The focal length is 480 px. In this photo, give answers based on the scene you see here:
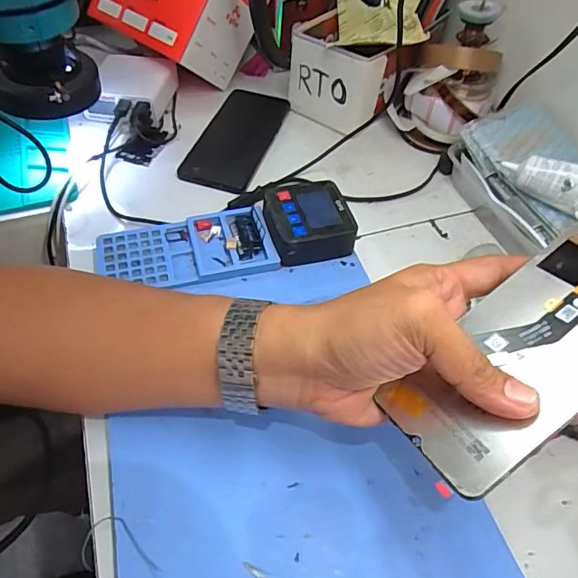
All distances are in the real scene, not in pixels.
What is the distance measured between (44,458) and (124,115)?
83.7cm

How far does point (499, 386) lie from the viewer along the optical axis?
23.2cm

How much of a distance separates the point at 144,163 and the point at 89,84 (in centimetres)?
11.3

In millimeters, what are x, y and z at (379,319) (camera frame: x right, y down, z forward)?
(42, 14, 230)

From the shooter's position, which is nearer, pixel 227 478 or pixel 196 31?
pixel 227 478

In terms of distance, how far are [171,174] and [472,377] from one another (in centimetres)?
35.7

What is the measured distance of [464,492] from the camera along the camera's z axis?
0.226m

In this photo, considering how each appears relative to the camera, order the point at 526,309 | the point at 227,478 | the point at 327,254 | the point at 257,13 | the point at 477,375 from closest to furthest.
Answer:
the point at 477,375, the point at 526,309, the point at 227,478, the point at 327,254, the point at 257,13

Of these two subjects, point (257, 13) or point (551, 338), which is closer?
point (551, 338)

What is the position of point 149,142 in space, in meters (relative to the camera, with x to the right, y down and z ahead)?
(-0.152, -0.158, 0.500)

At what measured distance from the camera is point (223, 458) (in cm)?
31.1

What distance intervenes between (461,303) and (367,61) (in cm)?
31.4

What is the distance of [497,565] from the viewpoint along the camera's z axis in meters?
0.294

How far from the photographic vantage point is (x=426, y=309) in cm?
22.3

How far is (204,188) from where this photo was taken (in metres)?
0.471

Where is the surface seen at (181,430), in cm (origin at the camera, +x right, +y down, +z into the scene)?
(-7.2, 9.3, 31.9)

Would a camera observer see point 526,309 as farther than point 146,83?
No

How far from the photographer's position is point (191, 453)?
1.018ft

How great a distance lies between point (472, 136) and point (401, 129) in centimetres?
8.1

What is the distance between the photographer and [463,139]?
48.7 centimetres

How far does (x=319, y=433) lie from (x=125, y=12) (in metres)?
0.505

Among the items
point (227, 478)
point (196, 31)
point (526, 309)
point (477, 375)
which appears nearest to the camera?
point (477, 375)

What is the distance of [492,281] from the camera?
0.923 ft
